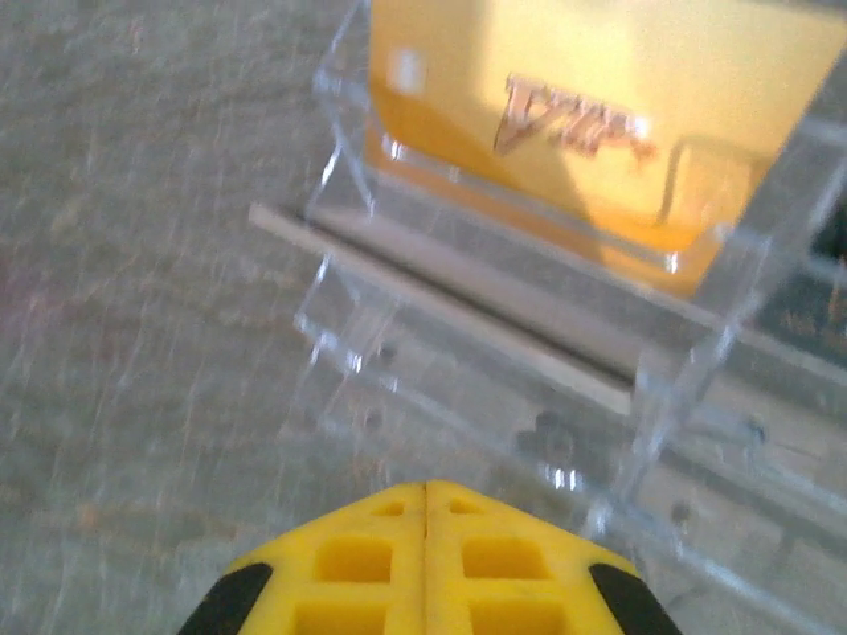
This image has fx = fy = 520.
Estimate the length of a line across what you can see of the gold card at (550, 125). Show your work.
True size ≈ 8.4 cm
Endpoints: (381, 125), (794, 125)
Apparent size = 794 − 381 = 413 px
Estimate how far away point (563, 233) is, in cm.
11.7
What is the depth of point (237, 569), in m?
0.063
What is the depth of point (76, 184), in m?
0.256
